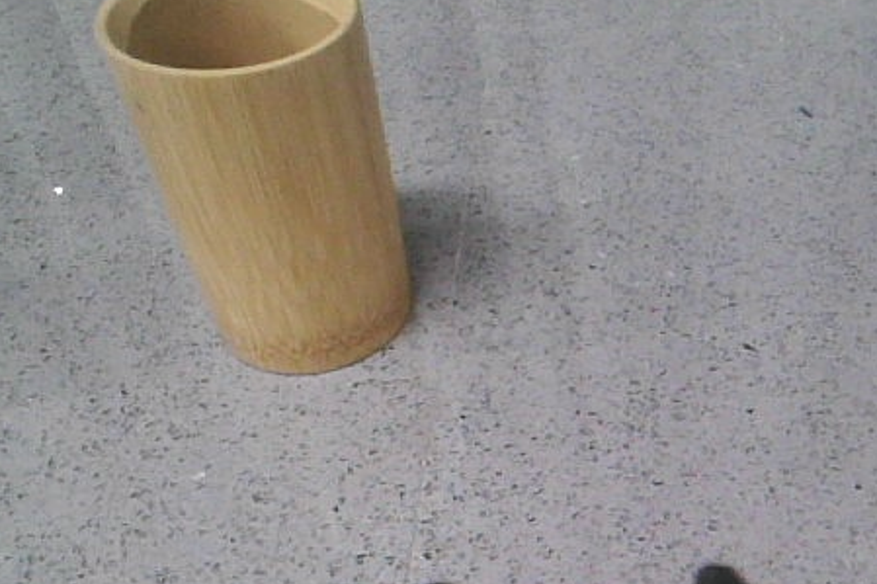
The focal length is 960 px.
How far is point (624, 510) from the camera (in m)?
0.330
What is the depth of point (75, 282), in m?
0.409
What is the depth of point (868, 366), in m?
0.375
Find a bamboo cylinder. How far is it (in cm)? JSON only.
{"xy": [235, 49], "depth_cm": 34.6}
